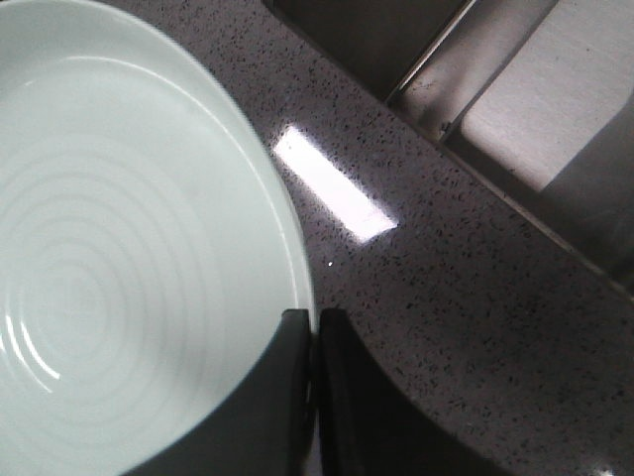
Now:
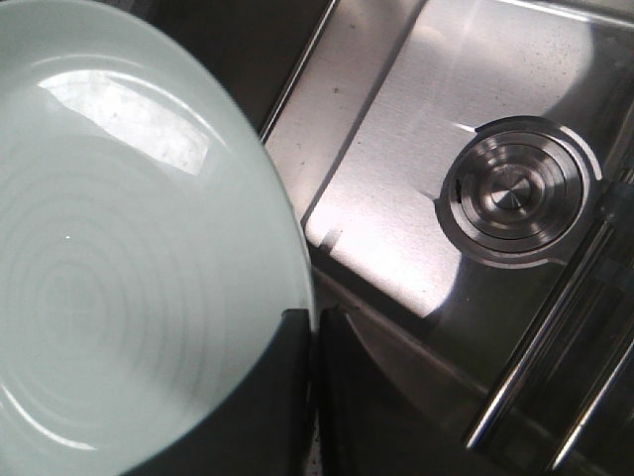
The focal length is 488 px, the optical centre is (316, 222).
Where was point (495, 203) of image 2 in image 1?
out of view
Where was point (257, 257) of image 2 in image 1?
moved
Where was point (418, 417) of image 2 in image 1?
on the gripper
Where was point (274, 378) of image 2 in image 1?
on the gripper
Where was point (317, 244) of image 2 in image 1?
[506, 165]
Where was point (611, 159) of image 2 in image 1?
out of view
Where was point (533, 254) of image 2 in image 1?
out of view
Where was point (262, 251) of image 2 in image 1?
moved
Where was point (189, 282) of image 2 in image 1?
moved
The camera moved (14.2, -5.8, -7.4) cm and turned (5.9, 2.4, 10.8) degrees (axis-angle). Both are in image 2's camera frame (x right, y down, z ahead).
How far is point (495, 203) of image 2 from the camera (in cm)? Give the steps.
Same point in image 1: out of view, so can't triangulate
Depth ≈ 44.3 cm
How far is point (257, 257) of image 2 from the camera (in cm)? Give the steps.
Same point in image 1: it moved, so can't triangulate
Depth ≈ 14.4 cm
